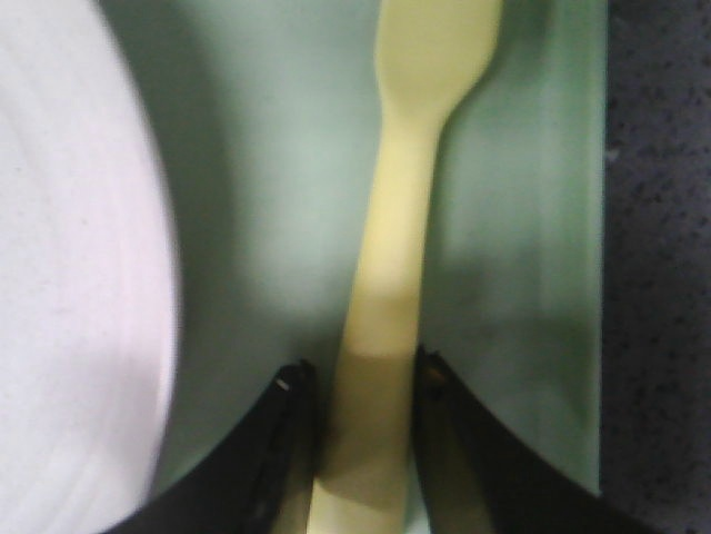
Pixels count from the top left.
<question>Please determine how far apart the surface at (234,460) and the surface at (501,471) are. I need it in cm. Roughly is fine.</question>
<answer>4 cm</answer>
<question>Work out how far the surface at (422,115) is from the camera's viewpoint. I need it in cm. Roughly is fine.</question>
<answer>11 cm</answer>
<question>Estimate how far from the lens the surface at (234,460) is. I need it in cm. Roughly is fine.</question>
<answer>8 cm</answer>
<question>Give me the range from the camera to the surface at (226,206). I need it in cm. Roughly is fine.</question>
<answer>12 cm</answer>
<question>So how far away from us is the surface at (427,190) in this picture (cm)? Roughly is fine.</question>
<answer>11 cm</answer>
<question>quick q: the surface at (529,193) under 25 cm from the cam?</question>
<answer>Yes</answer>
